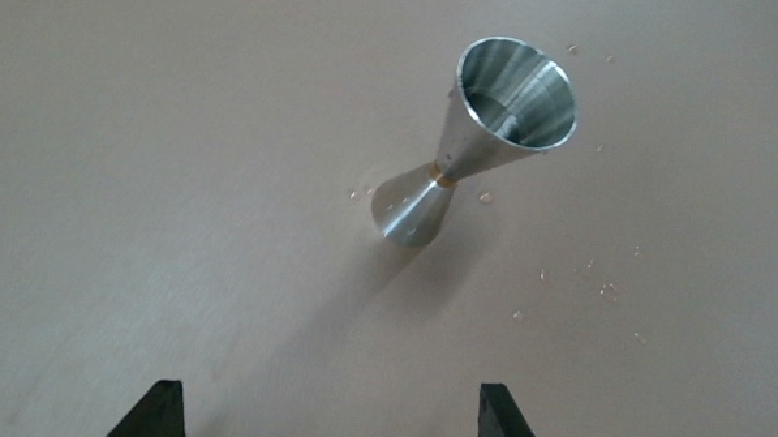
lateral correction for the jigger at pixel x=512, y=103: right
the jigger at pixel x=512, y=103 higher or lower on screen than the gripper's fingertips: higher
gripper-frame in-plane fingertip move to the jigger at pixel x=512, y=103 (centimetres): right 6.8, up 9.7
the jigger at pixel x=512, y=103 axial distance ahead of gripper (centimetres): 4.4
